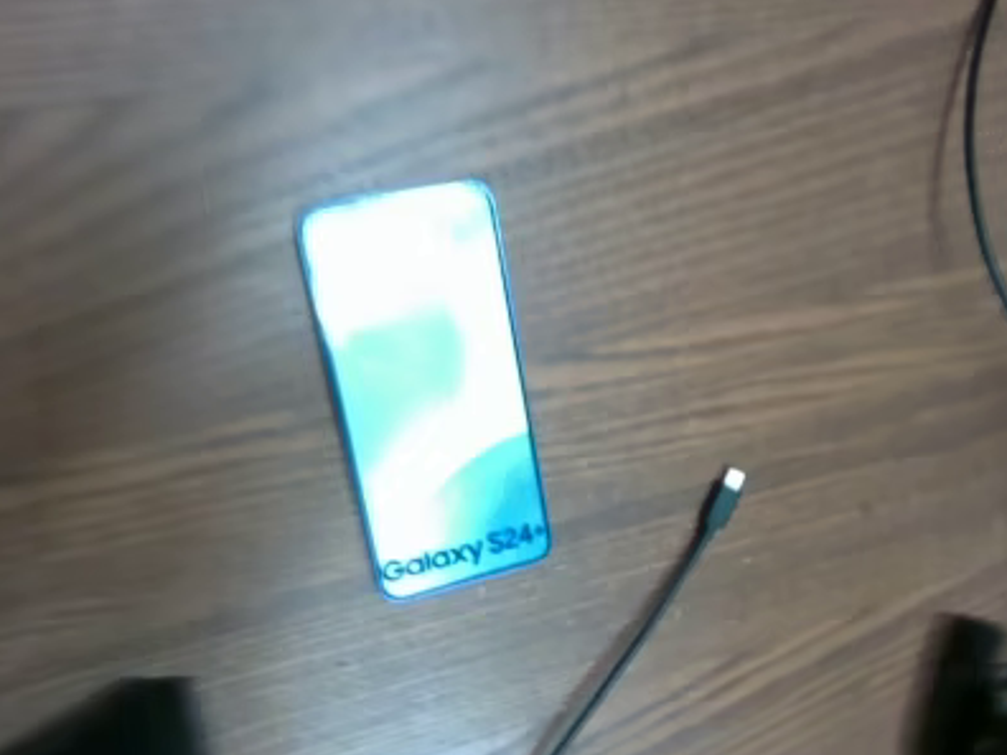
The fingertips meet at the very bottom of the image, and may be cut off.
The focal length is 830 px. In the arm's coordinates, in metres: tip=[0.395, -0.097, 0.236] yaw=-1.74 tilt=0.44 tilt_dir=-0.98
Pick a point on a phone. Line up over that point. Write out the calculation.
Phone: at (405, 265)
Where the gripper would land: (325, 415)
Offset right in the image ≈ 0.031 m
Offset up in the image ≈ 0.059 m
Image right, in the arm's axes = (cos(yaw), sin(yaw)) = (cos(-1.74), sin(-1.74)) = (-0.168, -0.986)
Image up, in the arm's axes = (-sin(yaw), cos(yaw)) = (0.986, -0.168)
Move = offset right × image right + offset up × image up = 0.031 × (-0.168, -0.986) + 0.059 × (0.986, -0.168) = (0.053, -0.040) m
New position = tip + move = (0.395, -0.097) + (0.053, -0.040) = (0.448, -0.137) m
Distance to move = √(0.053² + (-0.040)²) = 0.066 m
Lined up before the move (within 0.02 m)? 0.066 ≥ 0.02, so no
